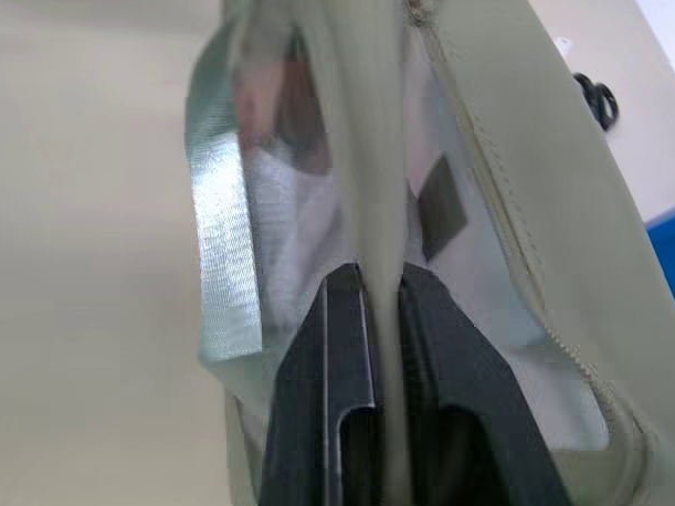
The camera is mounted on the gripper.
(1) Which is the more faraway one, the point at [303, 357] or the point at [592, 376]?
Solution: point at [592, 376]
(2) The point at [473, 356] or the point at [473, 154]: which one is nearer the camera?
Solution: point at [473, 356]
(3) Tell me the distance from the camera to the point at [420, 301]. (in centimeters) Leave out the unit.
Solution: 7.2
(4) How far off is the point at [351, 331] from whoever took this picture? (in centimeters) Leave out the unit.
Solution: 6.8
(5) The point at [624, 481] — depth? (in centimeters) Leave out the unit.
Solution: 7.8
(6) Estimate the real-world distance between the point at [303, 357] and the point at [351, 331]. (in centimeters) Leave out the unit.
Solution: 0.9
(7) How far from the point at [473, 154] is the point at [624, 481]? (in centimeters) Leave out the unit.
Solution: 7.5
